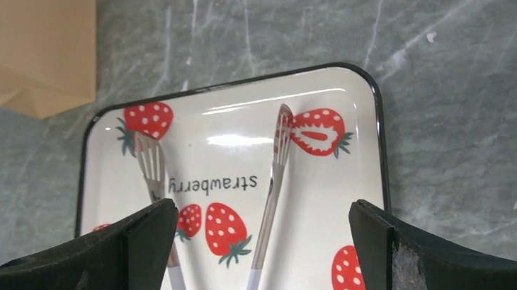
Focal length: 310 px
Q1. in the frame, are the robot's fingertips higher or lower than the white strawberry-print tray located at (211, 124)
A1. lower

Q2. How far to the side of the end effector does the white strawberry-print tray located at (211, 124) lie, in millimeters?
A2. left: 64 millimeters

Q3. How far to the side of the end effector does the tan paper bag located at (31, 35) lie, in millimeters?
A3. left: 275 millimeters

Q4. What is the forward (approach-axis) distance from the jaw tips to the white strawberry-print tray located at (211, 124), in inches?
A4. 6.8 inches

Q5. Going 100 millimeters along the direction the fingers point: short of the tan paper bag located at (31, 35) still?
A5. yes

